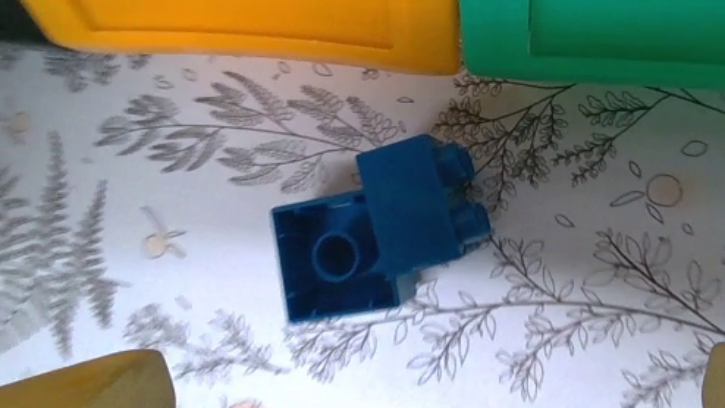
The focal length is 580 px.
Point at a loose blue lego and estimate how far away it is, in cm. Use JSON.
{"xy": [376, 229], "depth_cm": 14.0}
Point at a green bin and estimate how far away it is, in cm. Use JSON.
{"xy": [662, 9], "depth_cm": 11.7}
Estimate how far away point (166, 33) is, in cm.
15.3
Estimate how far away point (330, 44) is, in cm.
14.3
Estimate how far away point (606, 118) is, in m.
0.16
